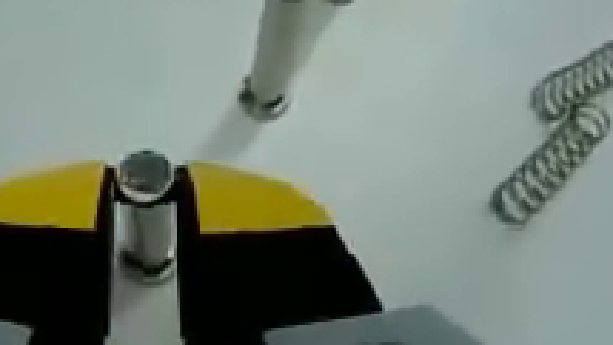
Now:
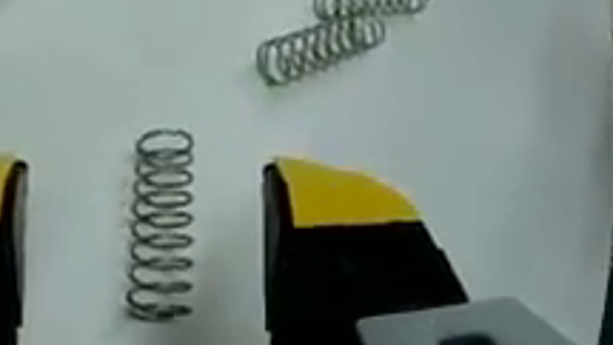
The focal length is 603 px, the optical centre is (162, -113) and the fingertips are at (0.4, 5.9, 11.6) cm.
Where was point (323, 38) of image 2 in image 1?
[555, 149]
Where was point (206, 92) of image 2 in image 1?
[439, 240]
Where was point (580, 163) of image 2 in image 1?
out of view
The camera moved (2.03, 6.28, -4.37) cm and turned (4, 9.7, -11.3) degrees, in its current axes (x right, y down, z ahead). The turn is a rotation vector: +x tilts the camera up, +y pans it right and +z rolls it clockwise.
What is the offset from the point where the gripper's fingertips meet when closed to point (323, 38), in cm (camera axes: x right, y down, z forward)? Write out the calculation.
In image 1: (555, 149)
Lens distortion: too large to triangulate
Estimated depth ≈ 20.5 cm
Right of the camera ≈ 5.7 cm
Down from the camera ≈ 5.4 cm
Offset = (right, down, depth) - fingertips = (5.7, 5.4, 20.5) - (0.4, 5.9, 11.6) = (5.3, -0.5, 8.9) cm
Between the fingers? no
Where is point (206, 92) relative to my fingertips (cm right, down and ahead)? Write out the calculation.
In image 1: (439, 240)
Lens distortion: too large to triangulate
Estimated depth ≈ 18.2 cm
Right of the camera ≈ 1.4 cm
Down from the camera ≈ 6.5 cm
Offset = (right, down, depth) - fingertips = (1.4, 6.5, 18.2) - (0.4, 5.9, 11.6) = (1.0, 0.6, 6.6) cm
Between the fingers? no
